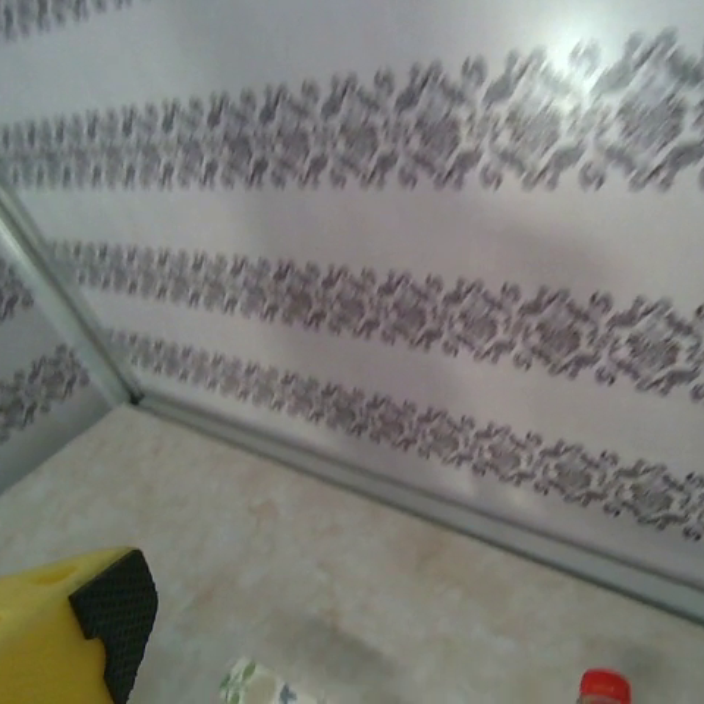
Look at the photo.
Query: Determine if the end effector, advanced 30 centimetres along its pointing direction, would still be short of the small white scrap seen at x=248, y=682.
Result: no
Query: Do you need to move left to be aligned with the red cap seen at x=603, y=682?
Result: no
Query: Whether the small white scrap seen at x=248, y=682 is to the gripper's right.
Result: no
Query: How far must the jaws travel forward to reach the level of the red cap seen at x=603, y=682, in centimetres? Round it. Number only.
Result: 16
